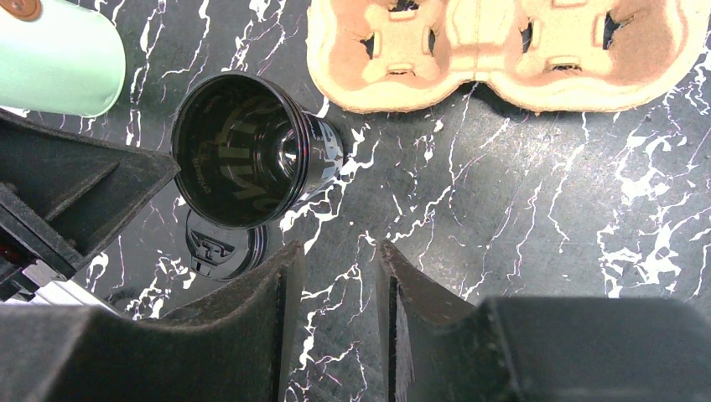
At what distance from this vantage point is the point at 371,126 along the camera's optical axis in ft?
0.930

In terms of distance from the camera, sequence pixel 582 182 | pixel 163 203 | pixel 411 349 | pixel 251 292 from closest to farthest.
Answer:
pixel 411 349 < pixel 251 292 < pixel 582 182 < pixel 163 203

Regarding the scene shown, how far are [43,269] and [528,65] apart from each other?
11.05 inches

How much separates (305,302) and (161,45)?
27.5cm

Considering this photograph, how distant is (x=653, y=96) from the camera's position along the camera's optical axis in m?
0.187

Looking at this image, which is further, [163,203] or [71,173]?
[163,203]

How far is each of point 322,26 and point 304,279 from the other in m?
0.200

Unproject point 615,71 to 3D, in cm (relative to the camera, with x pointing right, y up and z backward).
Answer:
(16.0, 8.2, -22.2)

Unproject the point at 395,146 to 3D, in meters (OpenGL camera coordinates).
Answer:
(0.030, 0.045, -0.279)

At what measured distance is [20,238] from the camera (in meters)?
0.134

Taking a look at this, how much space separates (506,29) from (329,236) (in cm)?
19.4

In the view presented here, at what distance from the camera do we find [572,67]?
232 millimetres

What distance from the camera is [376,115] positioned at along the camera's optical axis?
281 millimetres

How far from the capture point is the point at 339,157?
0.272 m

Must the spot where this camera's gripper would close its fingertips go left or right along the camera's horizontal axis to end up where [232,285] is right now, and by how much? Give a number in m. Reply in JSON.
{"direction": "left", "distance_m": 0.024}

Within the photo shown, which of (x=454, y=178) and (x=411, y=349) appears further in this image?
(x=454, y=178)

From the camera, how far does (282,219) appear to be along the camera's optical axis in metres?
0.318

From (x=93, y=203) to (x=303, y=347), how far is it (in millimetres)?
216

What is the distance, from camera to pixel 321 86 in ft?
0.798

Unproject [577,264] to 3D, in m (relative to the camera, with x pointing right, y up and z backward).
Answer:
(0.152, -0.041, -0.248)

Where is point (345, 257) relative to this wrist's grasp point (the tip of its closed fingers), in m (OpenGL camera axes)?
(-0.001, -0.026, -0.153)

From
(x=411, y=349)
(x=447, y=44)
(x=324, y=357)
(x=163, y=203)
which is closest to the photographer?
(x=411, y=349)

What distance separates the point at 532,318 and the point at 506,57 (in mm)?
222

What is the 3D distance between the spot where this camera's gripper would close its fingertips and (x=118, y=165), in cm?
12.0

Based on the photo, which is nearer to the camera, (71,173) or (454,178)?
(71,173)

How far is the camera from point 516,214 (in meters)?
0.257

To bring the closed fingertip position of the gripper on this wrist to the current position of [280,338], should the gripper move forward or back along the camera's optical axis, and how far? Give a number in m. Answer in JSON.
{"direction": "back", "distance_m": 0.043}
